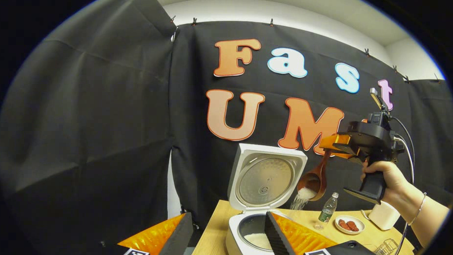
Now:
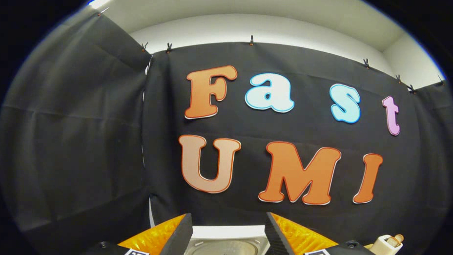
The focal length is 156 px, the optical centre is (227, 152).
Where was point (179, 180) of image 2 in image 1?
[203, 132]
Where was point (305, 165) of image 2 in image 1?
[316, 119]
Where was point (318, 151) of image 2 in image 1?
[326, 109]
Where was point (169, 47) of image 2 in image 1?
[194, 21]
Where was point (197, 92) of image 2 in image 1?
[225, 56]
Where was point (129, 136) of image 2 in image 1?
[159, 90]
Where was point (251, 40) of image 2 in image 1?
[271, 22]
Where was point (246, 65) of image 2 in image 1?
[267, 40]
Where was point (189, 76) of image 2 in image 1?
[217, 44]
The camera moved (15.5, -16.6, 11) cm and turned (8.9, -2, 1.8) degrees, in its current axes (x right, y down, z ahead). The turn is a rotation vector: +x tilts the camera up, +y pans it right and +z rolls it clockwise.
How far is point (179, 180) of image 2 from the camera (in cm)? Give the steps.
In image 1: (203, 132)
Lens distortion: too large to triangulate
Depth by eye ≈ 82.2 cm
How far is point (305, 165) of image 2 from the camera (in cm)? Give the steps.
In image 1: (316, 119)
Lens distortion: too large to triangulate
Depth by eye ≈ 62.0 cm
